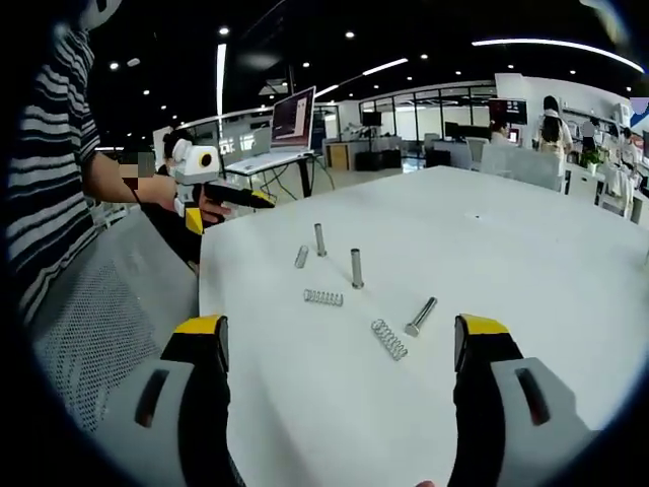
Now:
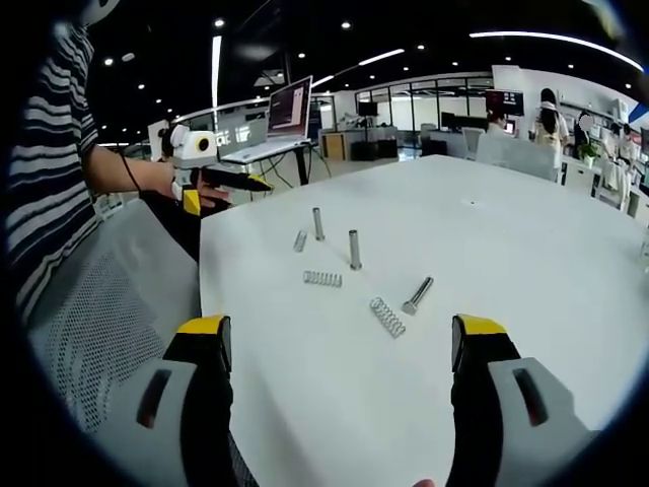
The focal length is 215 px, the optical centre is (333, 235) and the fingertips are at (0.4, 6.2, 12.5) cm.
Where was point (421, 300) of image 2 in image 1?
[424, 322]
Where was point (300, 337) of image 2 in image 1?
[300, 356]
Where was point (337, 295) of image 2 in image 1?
[338, 315]
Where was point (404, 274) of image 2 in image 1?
[406, 291]
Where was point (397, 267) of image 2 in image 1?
[399, 285]
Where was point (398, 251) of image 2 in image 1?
[400, 268]
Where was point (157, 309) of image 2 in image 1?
[156, 321]
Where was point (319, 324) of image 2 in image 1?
[320, 344]
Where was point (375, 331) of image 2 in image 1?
[377, 352]
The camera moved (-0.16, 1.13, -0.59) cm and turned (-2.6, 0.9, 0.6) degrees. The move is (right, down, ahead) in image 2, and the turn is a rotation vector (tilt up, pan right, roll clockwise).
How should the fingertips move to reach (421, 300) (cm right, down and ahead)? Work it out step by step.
Same point in image 1: (424, 322)
Lens distortion: too large to triangulate
Depth ~ 24.6 cm
Right of the camera ~ 11.0 cm
Down from the camera ~ 8.2 cm
From the fingertips = (right, down, depth) - fingertips = (11.0, 8.2, 24.6) - (0.4, 6.2, 12.5) = (10.6, 2.0, 12.1) cm
Would closing now pinch that exact spot? no
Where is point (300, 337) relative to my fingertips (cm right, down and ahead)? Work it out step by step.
Same point in image 1: (300, 356)
Lens distortion: too large to triangulate
Depth ~ 21.6 cm
Right of the camera ~ -3.6 cm
Down from the camera ~ 11.2 cm
From the fingertips = (right, down, depth) - fingertips = (-3.6, 11.2, 21.6) - (0.4, 6.2, 12.5) = (-4.0, 5.0, 9.1) cm
Would closing now pinch that exact spot? no
